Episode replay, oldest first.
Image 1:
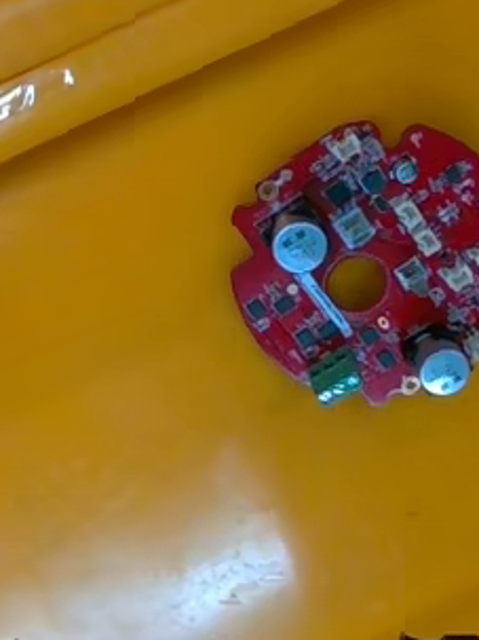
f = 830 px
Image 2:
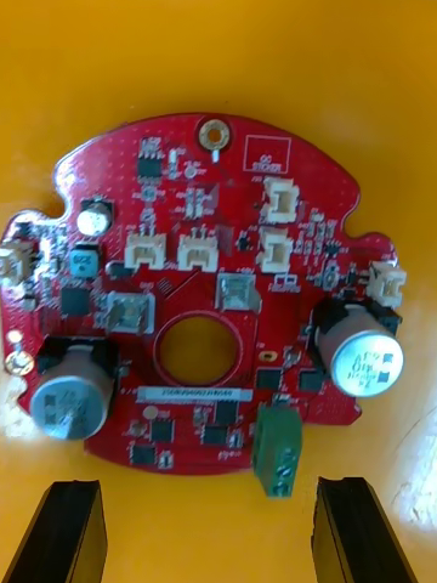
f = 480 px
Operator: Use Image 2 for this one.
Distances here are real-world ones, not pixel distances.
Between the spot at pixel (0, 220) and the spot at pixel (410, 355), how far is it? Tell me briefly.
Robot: Straight line: 10.9 cm.
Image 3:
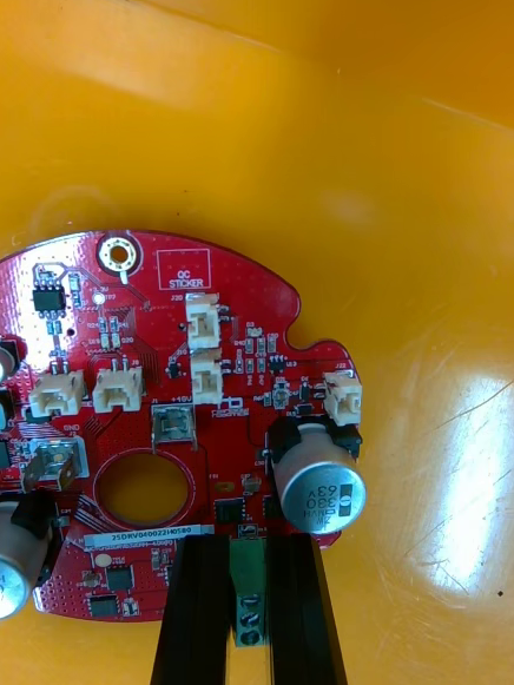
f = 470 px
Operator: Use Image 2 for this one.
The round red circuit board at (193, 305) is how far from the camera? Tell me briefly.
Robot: About 11.0 cm from the camera.
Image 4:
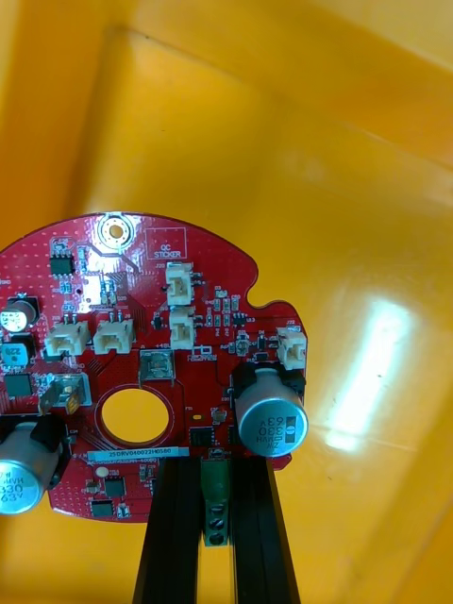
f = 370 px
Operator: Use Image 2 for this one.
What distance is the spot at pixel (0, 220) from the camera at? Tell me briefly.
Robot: It's about 11.1 cm away.
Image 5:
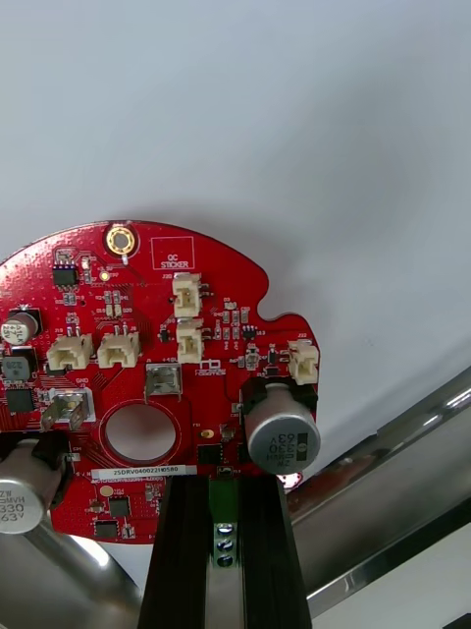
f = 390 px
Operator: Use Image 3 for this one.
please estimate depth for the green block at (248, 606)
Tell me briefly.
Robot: Roughly 9.6 cm from the viewpoint.
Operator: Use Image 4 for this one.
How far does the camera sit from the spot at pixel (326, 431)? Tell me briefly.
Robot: About 20.8 cm.
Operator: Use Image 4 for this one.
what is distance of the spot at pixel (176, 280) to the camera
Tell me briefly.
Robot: The depth is 8.6 cm.
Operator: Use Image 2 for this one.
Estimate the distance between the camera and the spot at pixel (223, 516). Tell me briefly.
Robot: It's 13.3 cm away.
